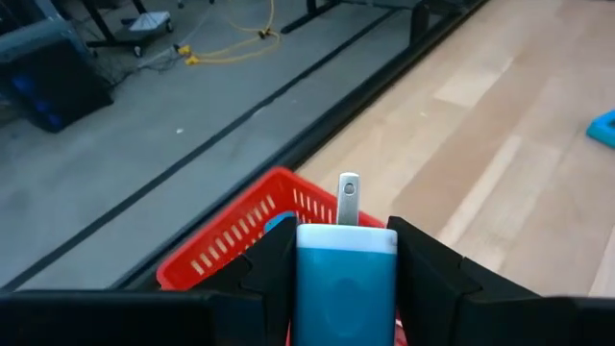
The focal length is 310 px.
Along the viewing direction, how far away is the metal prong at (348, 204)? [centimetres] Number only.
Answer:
9.6
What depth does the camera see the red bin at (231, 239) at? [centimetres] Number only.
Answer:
22.6
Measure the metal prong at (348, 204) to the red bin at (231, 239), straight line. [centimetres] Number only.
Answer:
15.2
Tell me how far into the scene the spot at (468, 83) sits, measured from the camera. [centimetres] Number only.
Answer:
37.5
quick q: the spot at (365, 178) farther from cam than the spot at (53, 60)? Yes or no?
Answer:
No
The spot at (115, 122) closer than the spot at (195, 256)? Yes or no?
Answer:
No
